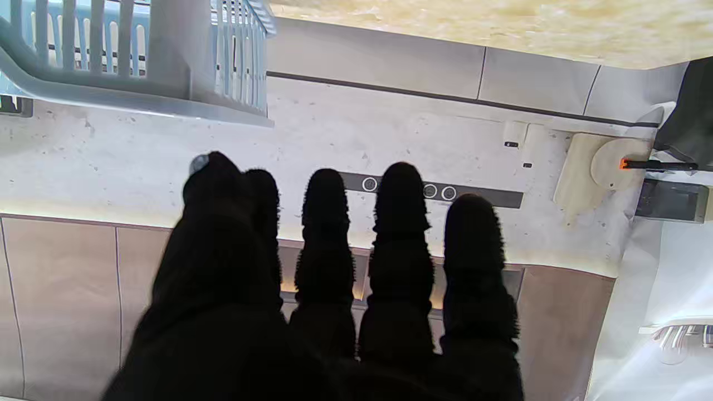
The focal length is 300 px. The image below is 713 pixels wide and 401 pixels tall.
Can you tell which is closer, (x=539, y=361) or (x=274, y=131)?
(x=274, y=131)

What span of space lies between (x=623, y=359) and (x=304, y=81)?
1.547 meters

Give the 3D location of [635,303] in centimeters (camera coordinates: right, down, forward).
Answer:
(108.5, 35.2, 109.5)

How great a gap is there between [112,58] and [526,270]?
78.5cm

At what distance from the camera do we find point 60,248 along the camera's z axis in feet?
2.159

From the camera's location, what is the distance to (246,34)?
1.102 feet

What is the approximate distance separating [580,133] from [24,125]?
112.2 centimetres

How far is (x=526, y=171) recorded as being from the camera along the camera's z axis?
0.621 meters

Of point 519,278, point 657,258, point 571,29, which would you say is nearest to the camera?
point 571,29

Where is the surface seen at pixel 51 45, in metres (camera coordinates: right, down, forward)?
(-0.201, -0.113, 0.208)

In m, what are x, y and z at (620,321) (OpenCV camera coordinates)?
(1.045, 0.421, 1.113)

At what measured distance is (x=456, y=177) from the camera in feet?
2.021

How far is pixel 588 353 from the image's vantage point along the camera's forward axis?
0.704 m

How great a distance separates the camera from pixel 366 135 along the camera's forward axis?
23.29 inches

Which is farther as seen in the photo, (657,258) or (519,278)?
(657,258)

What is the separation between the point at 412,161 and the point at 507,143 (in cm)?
19.4

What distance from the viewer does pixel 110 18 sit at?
21.0 centimetres

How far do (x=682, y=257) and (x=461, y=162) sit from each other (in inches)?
42.78

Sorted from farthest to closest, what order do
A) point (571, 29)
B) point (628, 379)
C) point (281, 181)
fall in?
point (628, 379), point (281, 181), point (571, 29)

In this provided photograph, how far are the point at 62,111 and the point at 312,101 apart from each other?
1.640 ft

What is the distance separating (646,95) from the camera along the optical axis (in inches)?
22.21

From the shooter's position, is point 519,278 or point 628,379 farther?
point 628,379

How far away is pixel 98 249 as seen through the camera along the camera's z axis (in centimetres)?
66.1
